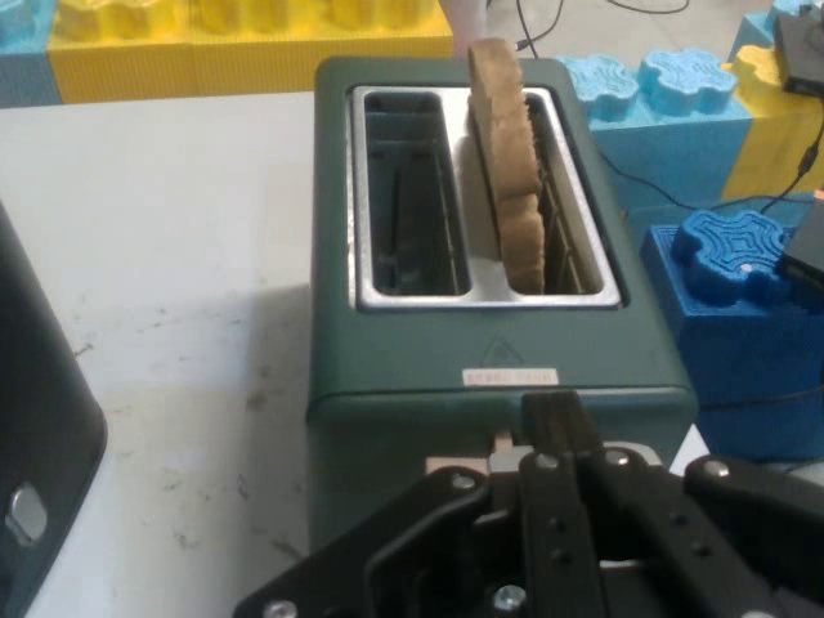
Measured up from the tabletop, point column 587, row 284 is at 6 inches.
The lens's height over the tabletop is 14 inches.
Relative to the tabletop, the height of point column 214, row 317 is 0 inches.
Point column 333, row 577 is 9 inches above the tabletop.
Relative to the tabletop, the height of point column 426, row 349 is 6 inches.
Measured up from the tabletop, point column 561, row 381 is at 6 inches.
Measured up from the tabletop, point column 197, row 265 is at 0 inches.
